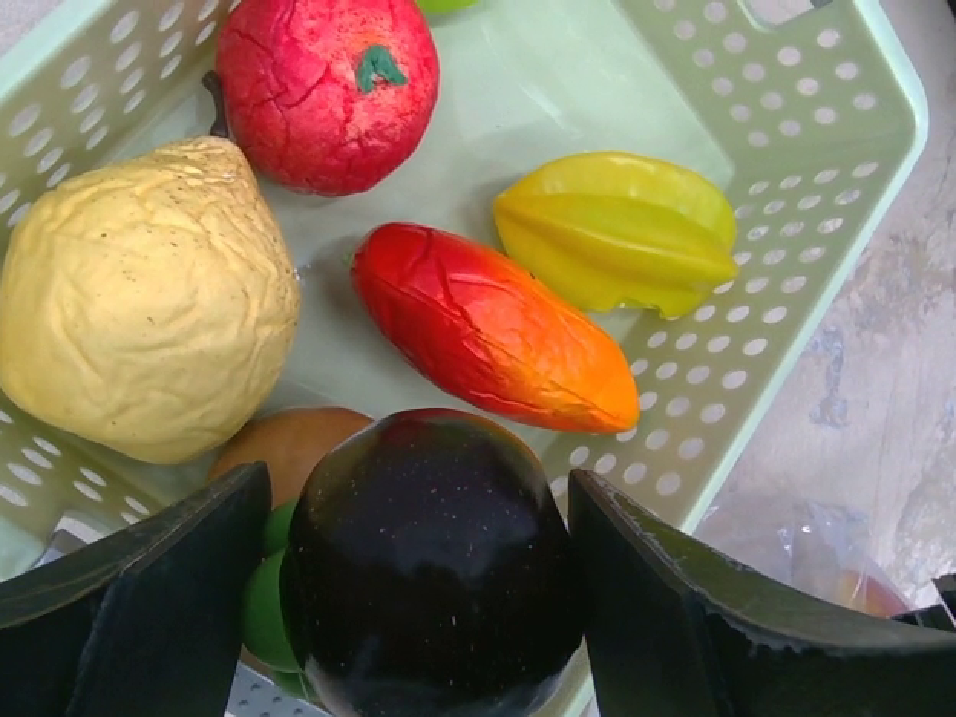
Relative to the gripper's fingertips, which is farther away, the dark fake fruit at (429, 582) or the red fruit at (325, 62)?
The red fruit
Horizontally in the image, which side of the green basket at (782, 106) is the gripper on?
Left
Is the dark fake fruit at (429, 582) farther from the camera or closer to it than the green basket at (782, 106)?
Closer
